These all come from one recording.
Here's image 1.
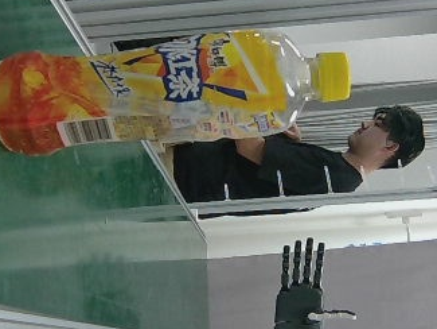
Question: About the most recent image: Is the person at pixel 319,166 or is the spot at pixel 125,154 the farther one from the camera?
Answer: The person at pixel 319,166

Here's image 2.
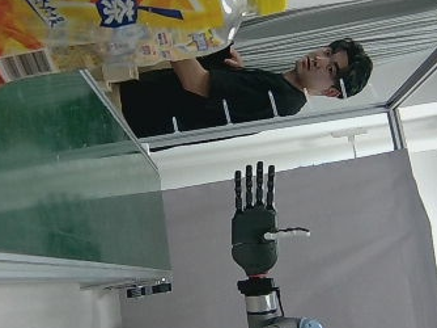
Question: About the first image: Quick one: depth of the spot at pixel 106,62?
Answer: Roughly 37.8 cm

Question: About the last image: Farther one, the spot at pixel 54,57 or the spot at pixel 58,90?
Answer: The spot at pixel 58,90

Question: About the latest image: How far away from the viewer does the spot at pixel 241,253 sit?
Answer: Roughly 147.0 cm

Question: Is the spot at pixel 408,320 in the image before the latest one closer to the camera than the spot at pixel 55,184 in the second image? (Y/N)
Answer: N

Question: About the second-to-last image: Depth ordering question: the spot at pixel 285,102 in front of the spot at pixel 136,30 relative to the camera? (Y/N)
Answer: Y

